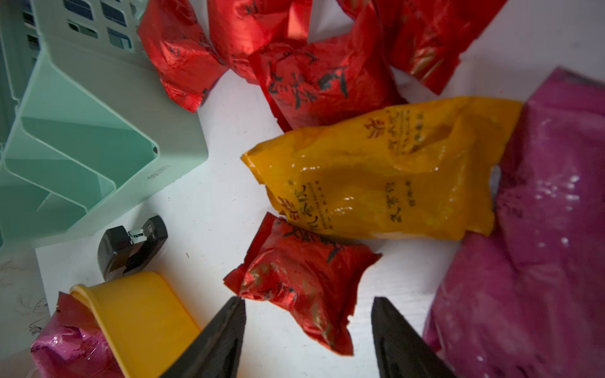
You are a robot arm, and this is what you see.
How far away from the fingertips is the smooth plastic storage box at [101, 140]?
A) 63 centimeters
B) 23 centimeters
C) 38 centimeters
B) 23 centimeters
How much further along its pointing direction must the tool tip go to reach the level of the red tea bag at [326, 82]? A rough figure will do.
4 centimeters.
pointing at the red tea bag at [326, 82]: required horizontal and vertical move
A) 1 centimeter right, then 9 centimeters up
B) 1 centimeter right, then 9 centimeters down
A) 1 centimeter right, then 9 centimeters up
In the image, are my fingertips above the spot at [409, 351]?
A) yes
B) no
A) yes
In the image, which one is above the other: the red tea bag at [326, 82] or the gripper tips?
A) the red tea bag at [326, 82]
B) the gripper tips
A) the red tea bag at [326, 82]
